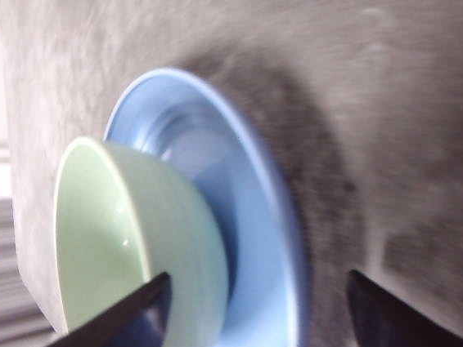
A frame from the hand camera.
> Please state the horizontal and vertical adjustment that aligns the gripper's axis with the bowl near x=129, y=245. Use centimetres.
Left 8.4 centimetres, then down 4.6 centimetres.
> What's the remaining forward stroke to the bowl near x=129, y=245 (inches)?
4.3 inches.
